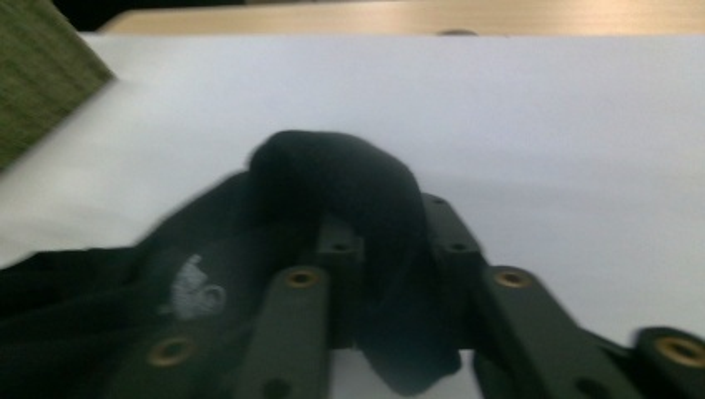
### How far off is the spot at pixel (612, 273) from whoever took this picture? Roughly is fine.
16 cm

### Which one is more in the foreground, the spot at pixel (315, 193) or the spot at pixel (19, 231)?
the spot at pixel (315, 193)

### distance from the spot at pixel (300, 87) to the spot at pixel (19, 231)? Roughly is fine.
24 cm

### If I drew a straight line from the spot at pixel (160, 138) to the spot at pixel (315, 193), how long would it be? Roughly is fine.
25 cm

